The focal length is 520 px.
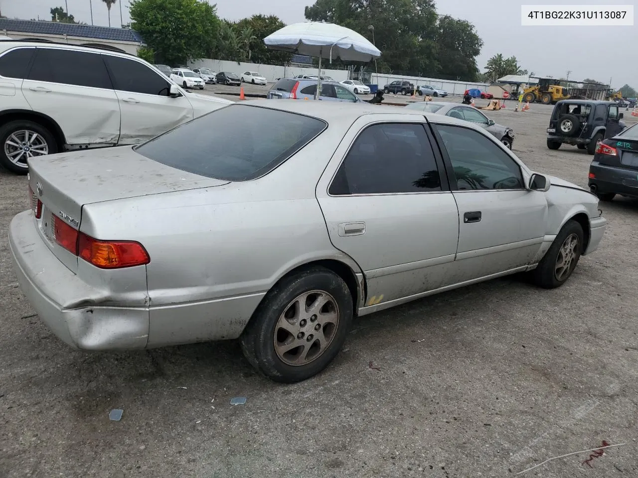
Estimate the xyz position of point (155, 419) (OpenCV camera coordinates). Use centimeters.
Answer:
(-79, 88, 254)

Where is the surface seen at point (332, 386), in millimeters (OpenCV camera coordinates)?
(77, 828, 2922)

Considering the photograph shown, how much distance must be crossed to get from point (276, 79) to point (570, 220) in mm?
60394

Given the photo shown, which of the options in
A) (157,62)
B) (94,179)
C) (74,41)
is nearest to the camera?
(94,179)

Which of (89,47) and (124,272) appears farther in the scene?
(89,47)

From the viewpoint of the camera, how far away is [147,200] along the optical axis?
235 centimetres

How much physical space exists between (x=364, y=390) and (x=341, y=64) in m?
78.3

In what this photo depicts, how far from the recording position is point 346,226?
2.84m

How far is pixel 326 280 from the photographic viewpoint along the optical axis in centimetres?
280

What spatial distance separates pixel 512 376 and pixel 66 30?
5480 cm

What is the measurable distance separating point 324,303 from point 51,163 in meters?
1.76

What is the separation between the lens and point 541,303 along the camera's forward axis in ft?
14.3

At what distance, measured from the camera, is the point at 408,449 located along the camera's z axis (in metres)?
2.46

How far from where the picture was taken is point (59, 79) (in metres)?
6.88

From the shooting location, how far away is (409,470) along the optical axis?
7.66ft

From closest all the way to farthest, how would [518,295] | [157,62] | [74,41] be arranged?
1. [518,295]
2. [74,41]
3. [157,62]

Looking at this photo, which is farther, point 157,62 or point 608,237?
point 157,62

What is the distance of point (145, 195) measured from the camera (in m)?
2.39

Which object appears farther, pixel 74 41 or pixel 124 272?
pixel 74 41

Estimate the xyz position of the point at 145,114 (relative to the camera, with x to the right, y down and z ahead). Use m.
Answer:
(-2.47, -1.77, 7.41)

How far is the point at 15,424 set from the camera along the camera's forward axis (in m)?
2.41

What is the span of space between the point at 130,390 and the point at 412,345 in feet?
5.80

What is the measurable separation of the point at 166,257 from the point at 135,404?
34.6 inches
